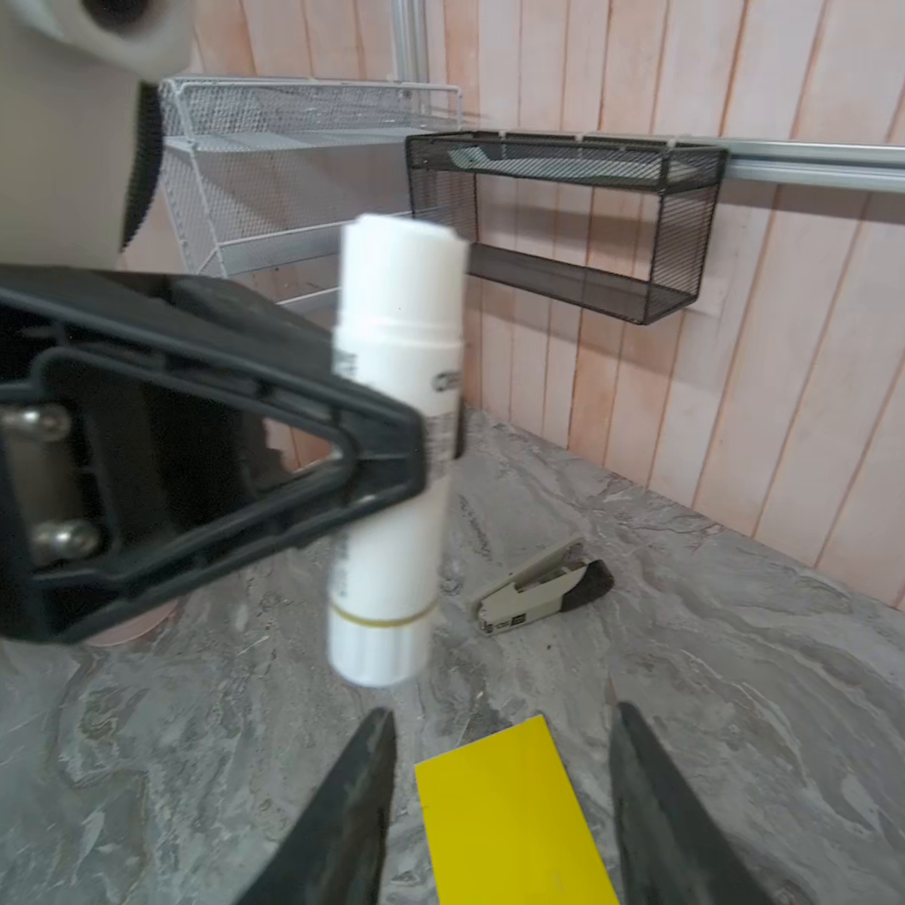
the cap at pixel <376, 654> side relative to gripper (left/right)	left
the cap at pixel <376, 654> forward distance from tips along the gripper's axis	1.8 cm
